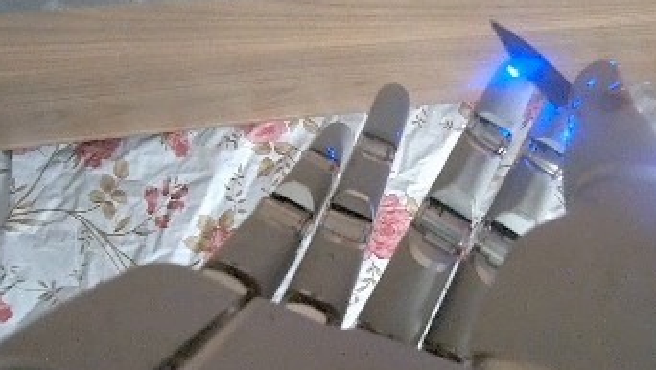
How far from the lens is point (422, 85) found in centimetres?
50.0

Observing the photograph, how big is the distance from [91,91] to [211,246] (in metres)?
0.200

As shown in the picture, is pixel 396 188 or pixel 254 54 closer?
pixel 254 54

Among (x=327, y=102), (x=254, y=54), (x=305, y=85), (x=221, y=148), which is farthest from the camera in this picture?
(x=221, y=148)

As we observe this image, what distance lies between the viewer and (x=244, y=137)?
583 millimetres

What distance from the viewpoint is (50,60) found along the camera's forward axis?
15.93 inches

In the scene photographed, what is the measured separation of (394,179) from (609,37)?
28.6 cm

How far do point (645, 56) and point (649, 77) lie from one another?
79 mm

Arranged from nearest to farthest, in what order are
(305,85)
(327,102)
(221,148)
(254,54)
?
(254,54) < (305,85) < (327,102) < (221,148)

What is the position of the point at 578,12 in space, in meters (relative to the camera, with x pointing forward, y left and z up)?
(0.372, -0.230, 0.148)

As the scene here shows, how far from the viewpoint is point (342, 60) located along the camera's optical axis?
1.424 ft

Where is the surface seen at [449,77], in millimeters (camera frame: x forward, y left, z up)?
(485, -141, 113)

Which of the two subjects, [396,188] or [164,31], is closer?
[164,31]

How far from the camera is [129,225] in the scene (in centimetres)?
58.4

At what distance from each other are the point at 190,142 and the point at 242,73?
17.9cm

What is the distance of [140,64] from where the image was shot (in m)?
0.419

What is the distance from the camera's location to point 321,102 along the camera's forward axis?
527 millimetres

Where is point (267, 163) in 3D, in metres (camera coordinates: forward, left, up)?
(0.577, 0.071, 0.023)

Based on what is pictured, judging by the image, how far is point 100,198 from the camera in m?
0.594

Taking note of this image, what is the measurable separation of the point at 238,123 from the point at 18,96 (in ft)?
0.658

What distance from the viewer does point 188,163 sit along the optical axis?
58.7cm

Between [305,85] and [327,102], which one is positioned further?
[327,102]

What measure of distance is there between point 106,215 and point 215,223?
0.427 ft
